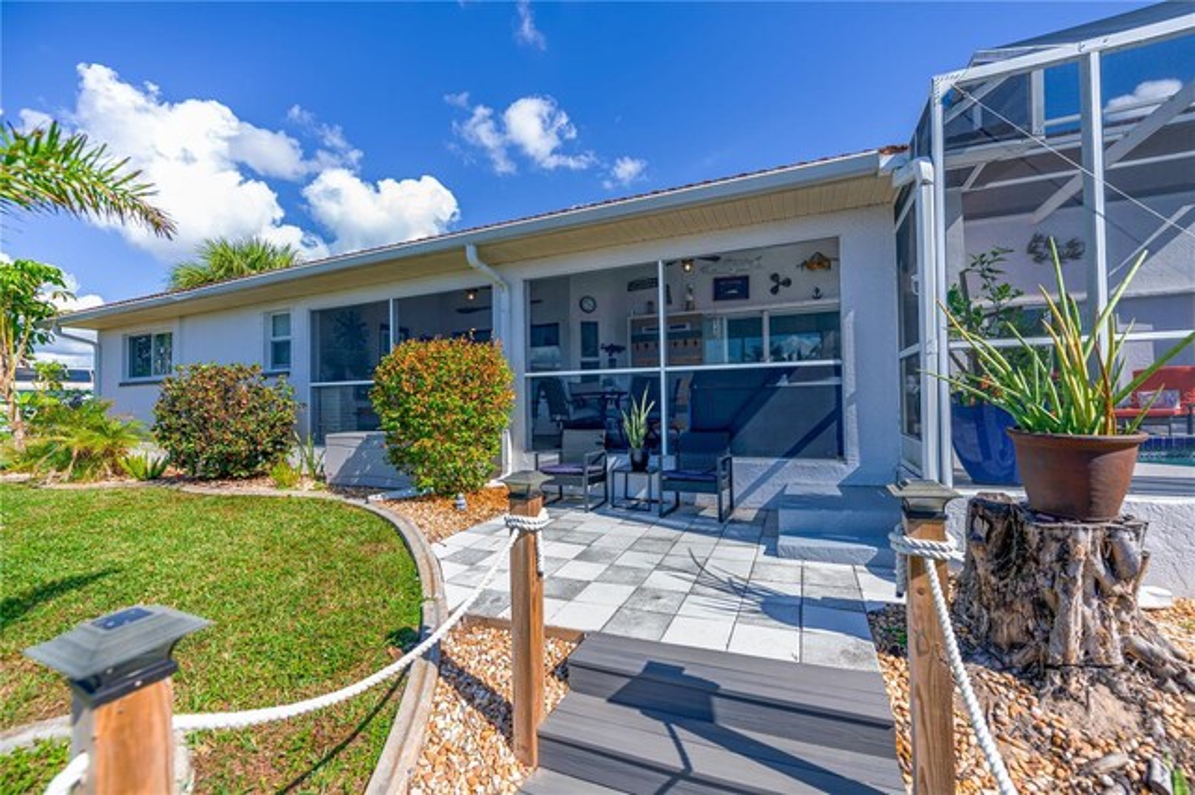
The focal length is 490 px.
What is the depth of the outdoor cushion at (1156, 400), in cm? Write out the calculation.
Opposite edges: (1134, 399), (1179, 399)
True size ~ 36.9 cm
Size in the image = 1179 - 1134 = 45 px
Distance from the camera = focal length * true size / size in the image = 490 * 36.9 / 45 = 401.8 cm
